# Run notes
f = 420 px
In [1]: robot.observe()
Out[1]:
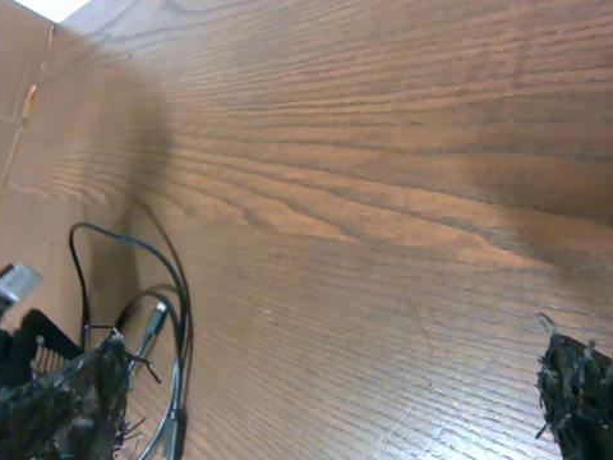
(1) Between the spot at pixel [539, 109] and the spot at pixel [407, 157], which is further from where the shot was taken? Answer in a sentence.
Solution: That's the spot at pixel [407, 157].
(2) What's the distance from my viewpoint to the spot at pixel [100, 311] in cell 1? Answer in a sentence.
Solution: It's roughly 426 mm from the lens.
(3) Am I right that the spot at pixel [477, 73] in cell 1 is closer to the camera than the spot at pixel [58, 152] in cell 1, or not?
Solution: yes
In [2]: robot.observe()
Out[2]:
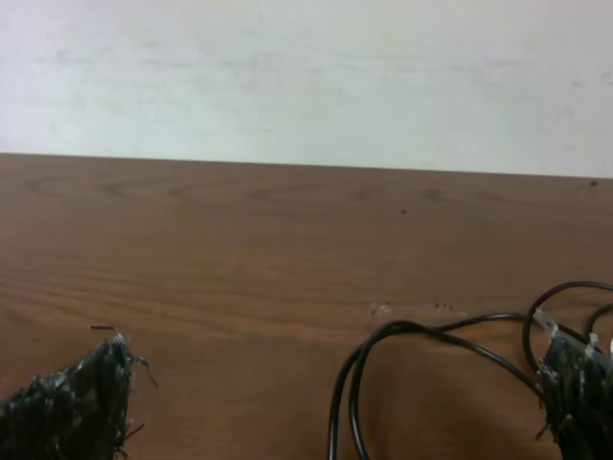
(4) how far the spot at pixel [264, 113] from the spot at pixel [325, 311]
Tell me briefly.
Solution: About 327 mm.
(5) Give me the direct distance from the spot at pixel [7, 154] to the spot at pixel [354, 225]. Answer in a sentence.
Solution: It comes to 564 mm.
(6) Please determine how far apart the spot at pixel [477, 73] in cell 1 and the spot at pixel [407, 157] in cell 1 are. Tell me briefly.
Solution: About 54 mm apart.
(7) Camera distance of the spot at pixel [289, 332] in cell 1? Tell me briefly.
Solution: Approximately 250 mm.
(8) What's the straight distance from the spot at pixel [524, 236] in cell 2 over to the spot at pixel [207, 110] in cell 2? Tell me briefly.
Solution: Roughly 437 mm in a straight line.
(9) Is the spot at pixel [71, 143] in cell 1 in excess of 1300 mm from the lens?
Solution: no
